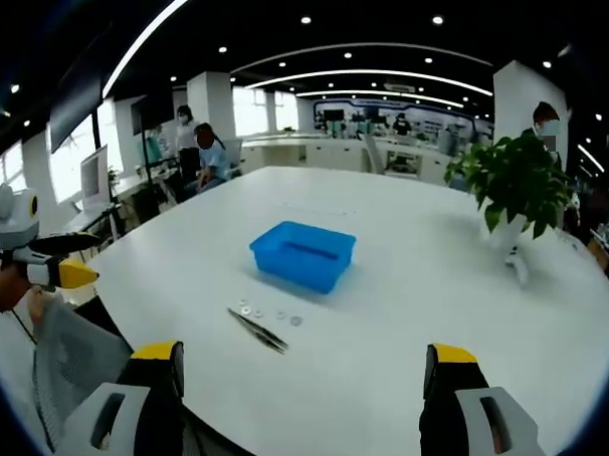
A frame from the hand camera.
Locate a blue container with one point.
(302, 253)

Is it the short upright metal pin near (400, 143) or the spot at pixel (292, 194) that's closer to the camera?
No short upright metal pin in view, so I can't say.

